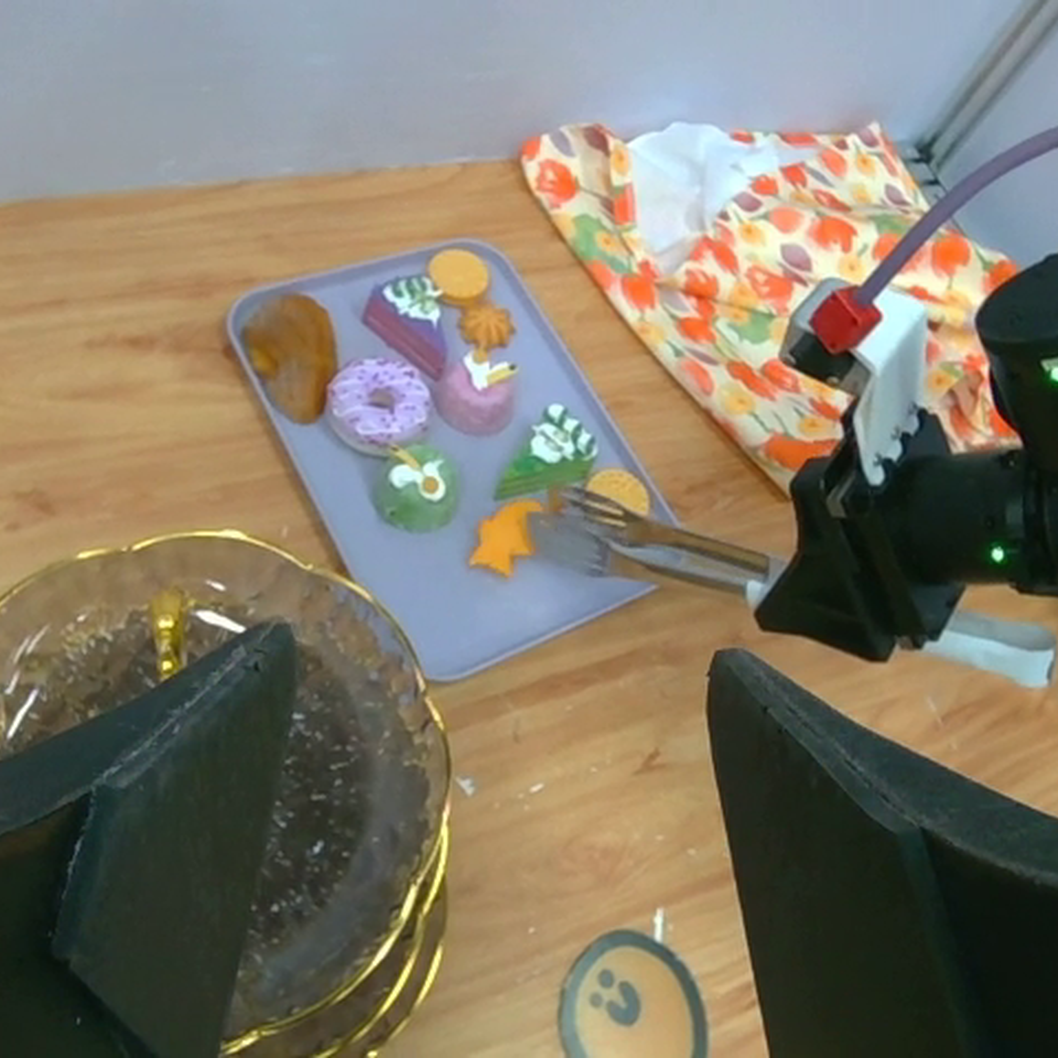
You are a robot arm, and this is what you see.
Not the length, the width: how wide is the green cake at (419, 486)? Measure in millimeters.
51mm.
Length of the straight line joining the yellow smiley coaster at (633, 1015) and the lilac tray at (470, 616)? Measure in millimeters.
243mm.
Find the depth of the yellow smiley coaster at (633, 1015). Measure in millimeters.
513mm.
